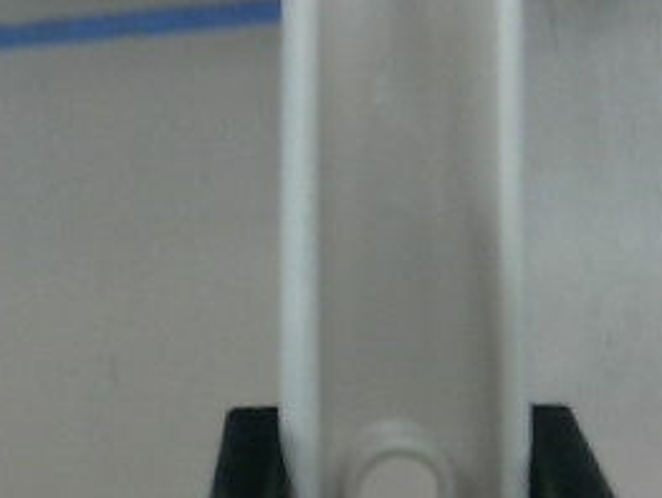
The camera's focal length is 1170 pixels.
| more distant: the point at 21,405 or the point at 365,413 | the point at 21,405 |
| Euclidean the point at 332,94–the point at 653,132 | 32.8 cm |
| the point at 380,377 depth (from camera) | 16.2 cm |
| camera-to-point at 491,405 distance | 15.3 cm |
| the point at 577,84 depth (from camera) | 45.9 cm |
